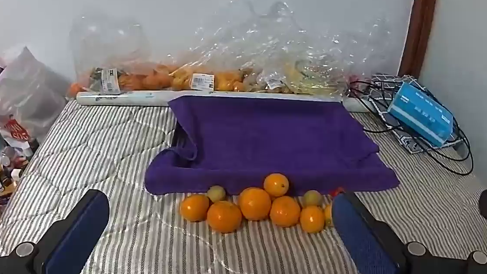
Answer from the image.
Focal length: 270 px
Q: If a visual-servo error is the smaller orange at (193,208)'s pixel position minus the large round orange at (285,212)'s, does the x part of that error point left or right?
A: Left.
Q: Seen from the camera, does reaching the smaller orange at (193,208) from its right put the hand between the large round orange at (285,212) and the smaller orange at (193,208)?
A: Yes.
